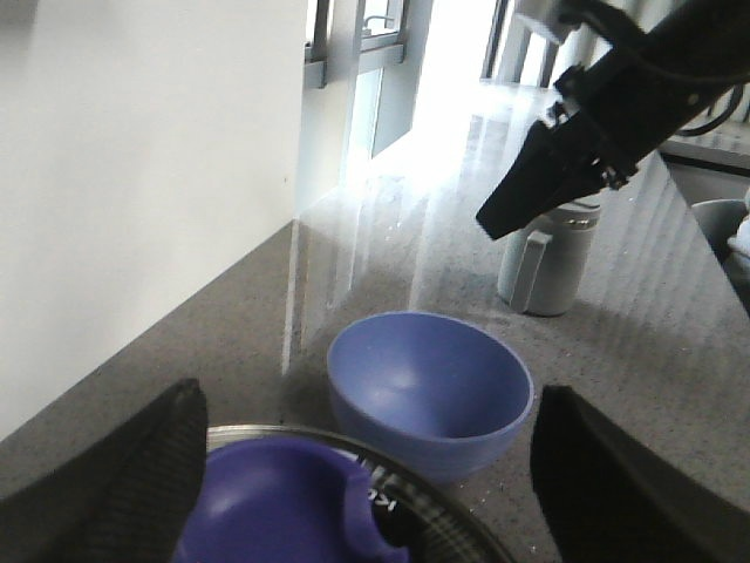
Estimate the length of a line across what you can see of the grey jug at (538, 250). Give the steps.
True size ≈ 8.1 cm
Opposite edges: (510, 242), (584, 265)
Apparent size = √((584 - 510)² + (265 - 242)²) = 77 px
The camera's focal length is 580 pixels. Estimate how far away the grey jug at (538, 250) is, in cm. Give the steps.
Distance = focal length · true size / apparent size = 580 · 8.1 / 77 = 61.0 cm
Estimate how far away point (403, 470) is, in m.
0.373
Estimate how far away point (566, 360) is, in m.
0.561
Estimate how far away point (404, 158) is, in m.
1.104
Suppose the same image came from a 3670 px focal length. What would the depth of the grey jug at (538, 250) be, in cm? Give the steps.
Distance = focal length · true size / apparent size = 3670 · 8.1 / 77 = 386.1 cm
